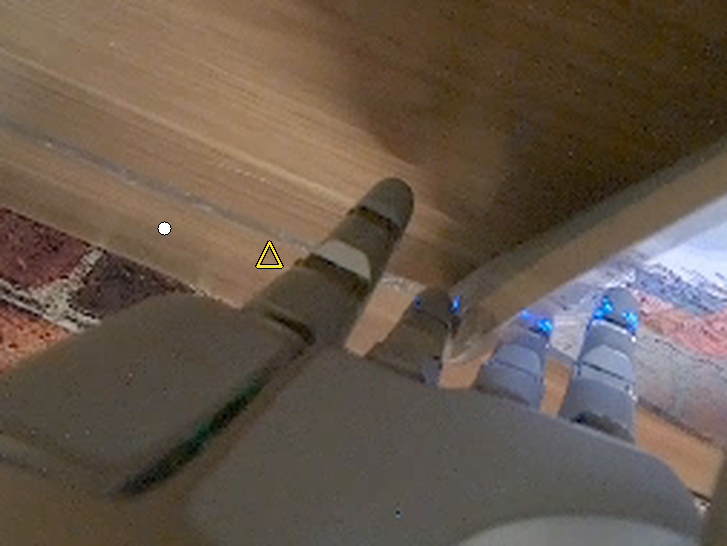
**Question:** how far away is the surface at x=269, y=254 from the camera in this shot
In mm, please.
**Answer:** 273mm

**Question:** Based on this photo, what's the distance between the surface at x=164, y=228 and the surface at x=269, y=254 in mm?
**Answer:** 58mm

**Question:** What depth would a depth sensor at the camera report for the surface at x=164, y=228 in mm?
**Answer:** 308mm

